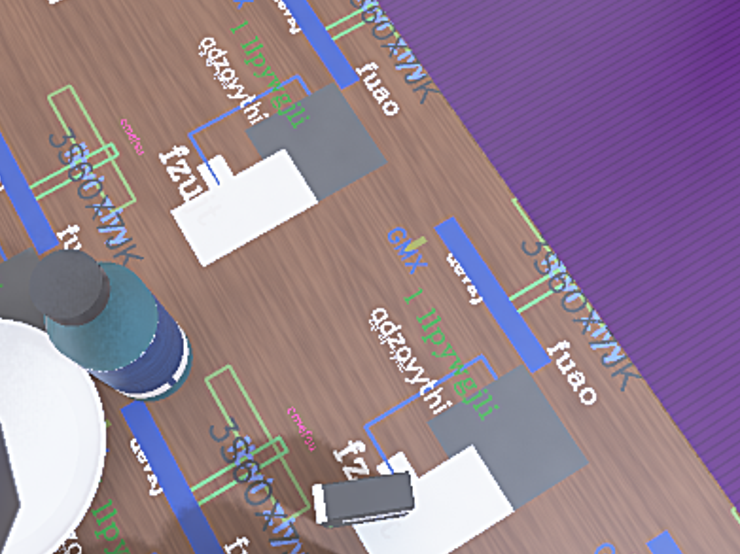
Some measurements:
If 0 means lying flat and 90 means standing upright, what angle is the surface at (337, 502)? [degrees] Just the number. 0
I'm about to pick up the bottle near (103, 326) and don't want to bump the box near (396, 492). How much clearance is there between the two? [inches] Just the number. 4.0
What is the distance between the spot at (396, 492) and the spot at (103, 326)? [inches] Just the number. 5.7
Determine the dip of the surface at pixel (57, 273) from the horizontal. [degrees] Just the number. 0
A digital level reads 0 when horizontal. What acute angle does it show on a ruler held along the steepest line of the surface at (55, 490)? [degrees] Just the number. 1
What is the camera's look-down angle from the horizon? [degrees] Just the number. 73
